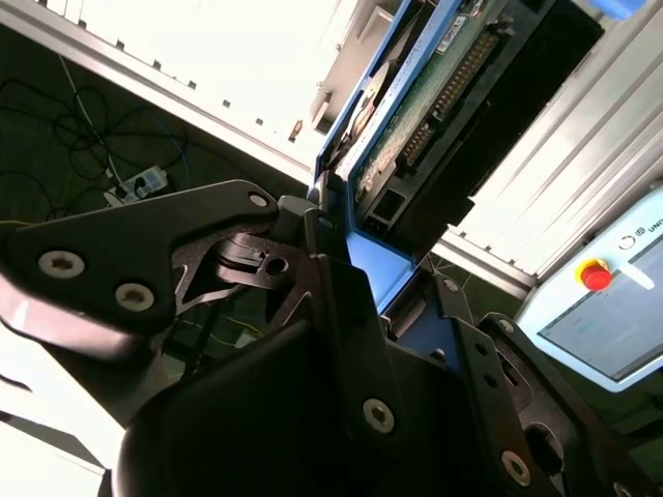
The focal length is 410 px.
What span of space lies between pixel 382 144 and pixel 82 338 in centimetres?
11.7

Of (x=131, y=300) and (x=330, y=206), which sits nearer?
(x=131, y=300)

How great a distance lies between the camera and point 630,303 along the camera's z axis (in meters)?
0.51

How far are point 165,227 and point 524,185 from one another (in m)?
0.47

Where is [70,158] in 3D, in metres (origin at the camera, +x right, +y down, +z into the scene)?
(-0.867, -0.293, 1.358)

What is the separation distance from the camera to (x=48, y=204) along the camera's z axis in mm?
1441

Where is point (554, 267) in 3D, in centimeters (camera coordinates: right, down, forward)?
(28.6, 2.7, 51.9)

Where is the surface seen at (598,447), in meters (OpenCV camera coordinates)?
(0.060, 0.045, 0.090)

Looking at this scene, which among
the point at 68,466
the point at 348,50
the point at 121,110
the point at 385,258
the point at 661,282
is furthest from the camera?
the point at 121,110

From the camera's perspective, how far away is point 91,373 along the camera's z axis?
0.214ft

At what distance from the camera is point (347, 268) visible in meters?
0.10

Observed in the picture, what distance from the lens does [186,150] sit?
133.3 cm

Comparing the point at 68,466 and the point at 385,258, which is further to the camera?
the point at 68,466

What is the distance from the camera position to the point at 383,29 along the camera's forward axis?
15.09 inches

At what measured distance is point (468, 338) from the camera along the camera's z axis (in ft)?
0.33

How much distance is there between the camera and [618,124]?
0.43 metres

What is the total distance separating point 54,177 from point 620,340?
1621 mm

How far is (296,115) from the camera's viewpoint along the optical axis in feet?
1.46

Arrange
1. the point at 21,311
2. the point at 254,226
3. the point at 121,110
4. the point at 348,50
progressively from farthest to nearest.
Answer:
the point at 121,110, the point at 348,50, the point at 254,226, the point at 21,311

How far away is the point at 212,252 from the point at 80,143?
4.914ft

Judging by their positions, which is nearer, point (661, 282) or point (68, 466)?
point (68, 466)

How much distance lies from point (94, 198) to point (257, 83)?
124.4 centimetres

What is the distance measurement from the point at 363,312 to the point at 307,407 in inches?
0.98
